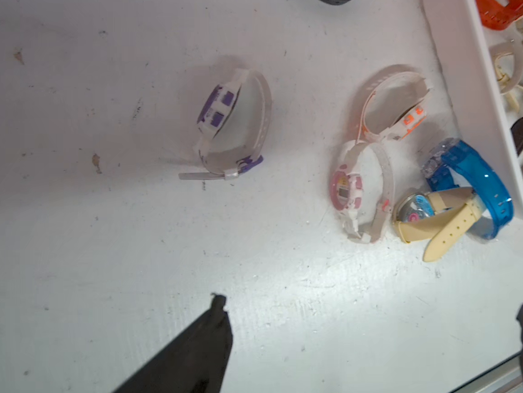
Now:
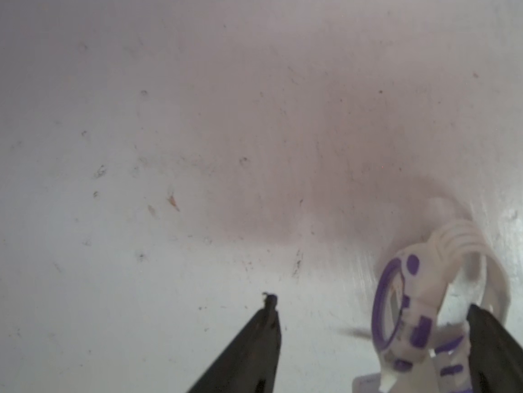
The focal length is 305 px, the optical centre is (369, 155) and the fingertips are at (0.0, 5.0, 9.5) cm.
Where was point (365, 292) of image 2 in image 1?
[188, 131]
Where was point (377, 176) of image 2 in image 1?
[202, 53]
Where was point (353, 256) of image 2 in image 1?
[182, 104]
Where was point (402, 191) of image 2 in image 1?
[218, 63]
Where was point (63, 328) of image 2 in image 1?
out of view
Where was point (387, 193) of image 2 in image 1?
[208, 64]
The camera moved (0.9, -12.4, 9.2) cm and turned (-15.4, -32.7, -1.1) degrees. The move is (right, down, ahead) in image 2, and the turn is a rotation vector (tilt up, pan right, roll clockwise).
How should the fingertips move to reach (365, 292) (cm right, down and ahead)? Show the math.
In image 1: (188, 131)
Lens distortion: small
Corrected for the turn = (188, 131) rotated by (15.4, 32.7, 1.1) degrees = (378, 51)
Shift in y = 51 - 292 = -241 px
Pixels from centre = 51 - 155 = -104 px
Depth = (focal length · move down - pixels from centre · move ahead) / shift = (305 · (-12.4) - (-104) · 9.2) / (-241) = (-3782 - (-956.8)) / (-241) = -2825.2 / (-241) = 11.7 cm
Right of the camera ≈ -0.2 cm
Down from the camera ≈ 4.9 cm
Offset = (right, down, depth) - fingertips = (-0.2, 4.9, 11.7) - (0.0, 5.0, 9.5) = (-0.2, -0.1, 2.2) cm
Between the fingers? no
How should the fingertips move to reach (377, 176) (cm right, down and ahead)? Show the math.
In image 1: (202, 53)
Lens distortion: small, but non-square pixels can throw off triangulation
Depth by eye ≈ 10.8 cm
Right of the camera = (x - centre x) · depth / focal length = (377 - 369) · 10.8 / 305 = 0.3 cm
Down from the camera = (y - centre y) · depth / focal length = (176 - 155) · 10.8 / 305 = 0.7 cm
Offset = (right, down, depth) - fingertips = (0.3, 0.7, 10.8) - (0.0, 5.0, 9.5) = (0.3, -4.3, 1.3) cm
Between the fingers? no
